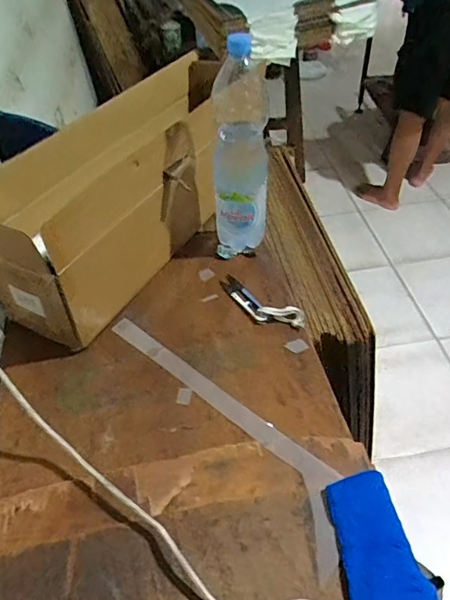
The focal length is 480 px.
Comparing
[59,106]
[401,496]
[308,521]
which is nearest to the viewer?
[308,521]

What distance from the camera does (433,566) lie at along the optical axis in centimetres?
121.1

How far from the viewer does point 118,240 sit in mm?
748

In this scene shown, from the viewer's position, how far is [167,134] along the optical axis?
0.724 meters

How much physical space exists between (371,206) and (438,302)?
0.698 metres

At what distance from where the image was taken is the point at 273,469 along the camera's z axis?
0.571 m

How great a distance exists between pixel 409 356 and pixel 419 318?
7.09 inches

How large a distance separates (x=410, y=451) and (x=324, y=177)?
4.930 feet

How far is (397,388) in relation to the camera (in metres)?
1.595

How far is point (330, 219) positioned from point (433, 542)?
1396 millimetres

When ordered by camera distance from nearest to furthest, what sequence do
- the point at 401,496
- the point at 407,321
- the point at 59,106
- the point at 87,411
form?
the point at 87,411
the point at 401,496
the point at 407,321
the point at 59,106

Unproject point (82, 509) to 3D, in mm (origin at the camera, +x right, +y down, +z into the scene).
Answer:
(-166, 244, 555)

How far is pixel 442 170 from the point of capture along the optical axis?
2380mm

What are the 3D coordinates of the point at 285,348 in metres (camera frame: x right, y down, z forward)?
(0.089, 0.071, 0.701)

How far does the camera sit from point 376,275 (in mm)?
1976

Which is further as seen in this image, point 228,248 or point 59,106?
point 59,106

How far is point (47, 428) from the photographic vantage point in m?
0.580

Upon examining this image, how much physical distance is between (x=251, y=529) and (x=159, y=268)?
0.437 meters

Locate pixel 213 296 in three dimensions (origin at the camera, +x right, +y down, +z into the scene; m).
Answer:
(-0.018, -0.006, 0.775)

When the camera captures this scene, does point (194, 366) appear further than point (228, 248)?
No

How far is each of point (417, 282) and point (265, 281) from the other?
1287mm

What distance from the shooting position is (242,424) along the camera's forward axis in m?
0.618

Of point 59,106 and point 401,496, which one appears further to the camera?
point 59,106
